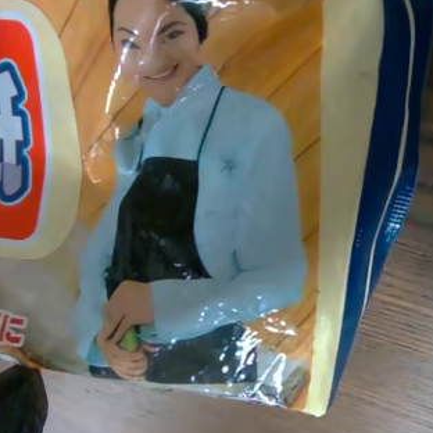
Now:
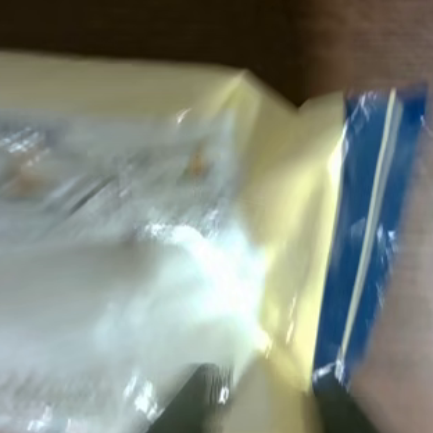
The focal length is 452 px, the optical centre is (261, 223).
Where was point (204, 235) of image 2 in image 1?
out of view
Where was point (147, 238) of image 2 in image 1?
out of view
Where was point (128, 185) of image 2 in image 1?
out of view
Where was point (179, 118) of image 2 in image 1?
out of view
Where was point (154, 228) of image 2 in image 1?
out of view
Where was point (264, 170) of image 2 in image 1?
out of view
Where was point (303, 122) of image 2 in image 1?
out of view
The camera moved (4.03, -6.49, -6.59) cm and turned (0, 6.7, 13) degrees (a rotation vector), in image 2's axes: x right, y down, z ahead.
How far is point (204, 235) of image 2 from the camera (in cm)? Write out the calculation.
In image 1: out of view, so can't triangulate
Depth by eye ≈ 10.5 cm
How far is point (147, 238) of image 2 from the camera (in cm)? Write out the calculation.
In image 1: out of view, so can't triangulate
Depth by eye ≈ 10.8 cm
